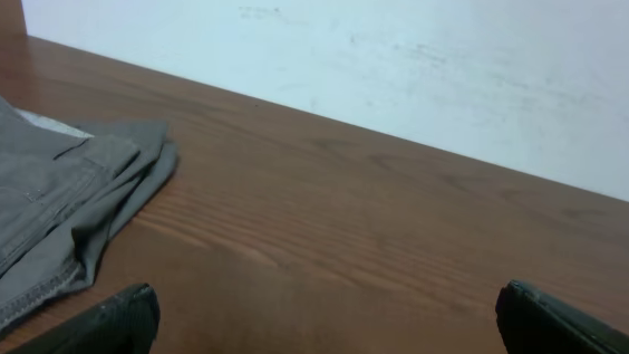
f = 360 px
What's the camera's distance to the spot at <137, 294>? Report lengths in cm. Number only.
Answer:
8.9
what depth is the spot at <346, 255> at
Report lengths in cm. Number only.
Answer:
35.0
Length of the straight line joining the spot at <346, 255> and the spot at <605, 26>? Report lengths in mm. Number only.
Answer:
481
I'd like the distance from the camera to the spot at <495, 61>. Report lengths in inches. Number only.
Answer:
20.4
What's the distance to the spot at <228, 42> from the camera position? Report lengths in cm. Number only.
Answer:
56.4
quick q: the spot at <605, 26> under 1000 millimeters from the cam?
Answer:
Yes
